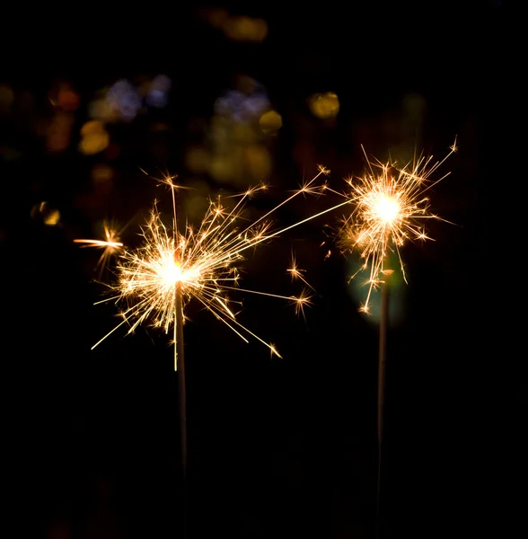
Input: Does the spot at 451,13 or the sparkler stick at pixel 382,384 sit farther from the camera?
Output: The spot at 451,13.
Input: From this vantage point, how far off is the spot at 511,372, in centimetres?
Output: 36.9 centimeters.
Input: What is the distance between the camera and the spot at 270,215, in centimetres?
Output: 36.1 centimeters.
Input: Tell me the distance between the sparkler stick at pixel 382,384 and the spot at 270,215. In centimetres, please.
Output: 11.8 centimeters.
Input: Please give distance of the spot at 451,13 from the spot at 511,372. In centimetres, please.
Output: 20.1 centimeters.
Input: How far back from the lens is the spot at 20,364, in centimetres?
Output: 37.1 centimeters.
